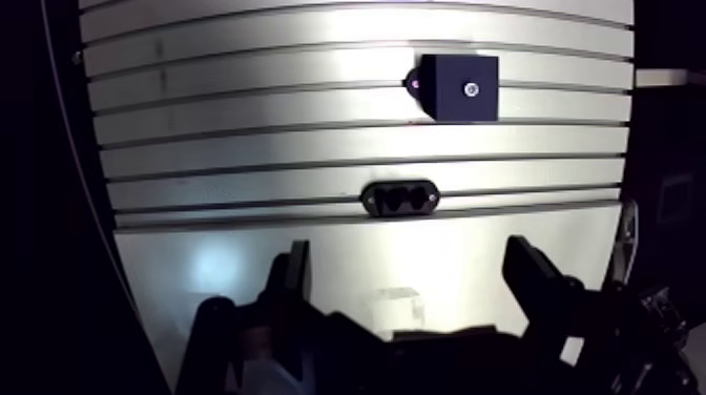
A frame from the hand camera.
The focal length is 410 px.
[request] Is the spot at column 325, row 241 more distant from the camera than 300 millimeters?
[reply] Yes
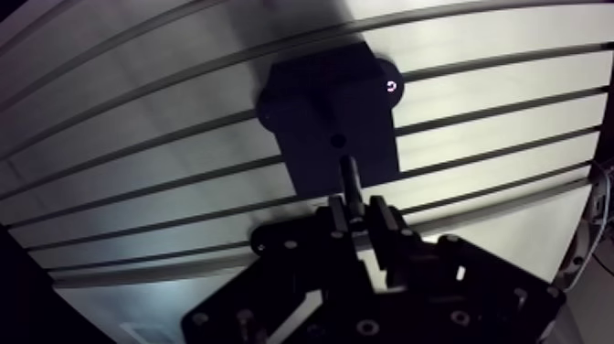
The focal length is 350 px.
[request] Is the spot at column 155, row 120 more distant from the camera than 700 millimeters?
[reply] No
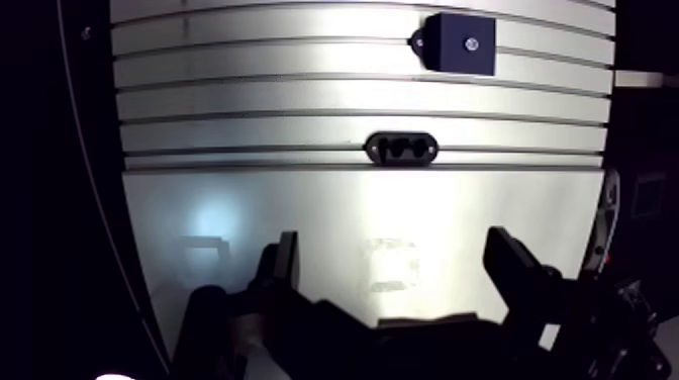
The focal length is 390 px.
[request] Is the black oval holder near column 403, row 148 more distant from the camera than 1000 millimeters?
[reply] No
